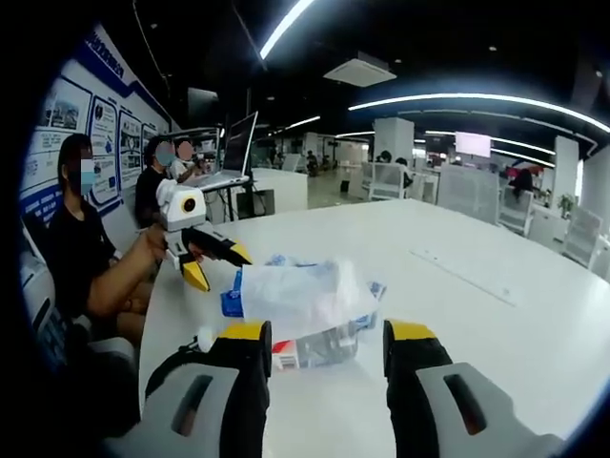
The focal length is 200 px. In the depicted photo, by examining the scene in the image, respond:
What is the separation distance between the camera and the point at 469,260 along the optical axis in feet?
1.378

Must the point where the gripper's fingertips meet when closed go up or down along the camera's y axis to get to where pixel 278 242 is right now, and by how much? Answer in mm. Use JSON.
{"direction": "up", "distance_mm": 30}

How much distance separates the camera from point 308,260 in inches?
16.98

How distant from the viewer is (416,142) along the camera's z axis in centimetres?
442.9

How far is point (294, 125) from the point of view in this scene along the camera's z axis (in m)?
4.986

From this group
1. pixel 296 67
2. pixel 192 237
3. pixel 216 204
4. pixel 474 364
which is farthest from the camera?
pixel 296 67

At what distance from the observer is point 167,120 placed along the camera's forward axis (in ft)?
10.627

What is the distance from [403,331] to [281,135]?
19.094 ft

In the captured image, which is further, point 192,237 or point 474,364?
point 192,237

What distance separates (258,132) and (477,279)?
5.790 m

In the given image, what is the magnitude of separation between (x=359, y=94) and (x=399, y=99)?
3.165ft

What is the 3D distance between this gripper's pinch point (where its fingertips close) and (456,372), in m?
0.088

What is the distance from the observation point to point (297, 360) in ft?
0.583

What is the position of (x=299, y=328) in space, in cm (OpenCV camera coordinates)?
(-2.1, 8.5, 16.7)

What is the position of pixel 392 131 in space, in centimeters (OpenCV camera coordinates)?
(168.9, -251.0, 436.9)

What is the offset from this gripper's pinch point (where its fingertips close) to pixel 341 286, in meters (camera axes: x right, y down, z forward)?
(0.006, -0.003, 0.067)

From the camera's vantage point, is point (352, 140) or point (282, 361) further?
point (352, 140)

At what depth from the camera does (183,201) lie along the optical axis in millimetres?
258

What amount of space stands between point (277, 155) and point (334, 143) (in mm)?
1533

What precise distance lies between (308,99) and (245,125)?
4744mm

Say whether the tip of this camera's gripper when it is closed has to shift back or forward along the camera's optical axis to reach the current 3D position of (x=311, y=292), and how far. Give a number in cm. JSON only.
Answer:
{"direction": "forward", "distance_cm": 6.8}

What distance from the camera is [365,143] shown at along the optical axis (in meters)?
5.032

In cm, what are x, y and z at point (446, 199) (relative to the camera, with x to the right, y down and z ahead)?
(89.6, -24.2, 127.9)

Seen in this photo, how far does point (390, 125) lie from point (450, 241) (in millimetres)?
4854

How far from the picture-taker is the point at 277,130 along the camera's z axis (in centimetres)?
500.3

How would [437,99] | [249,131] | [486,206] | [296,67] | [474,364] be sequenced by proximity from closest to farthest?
[474,364] → [249,131] → [486,206] → [296,67] → [437,99]

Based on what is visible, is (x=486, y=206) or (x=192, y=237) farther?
(x=486, y=206)
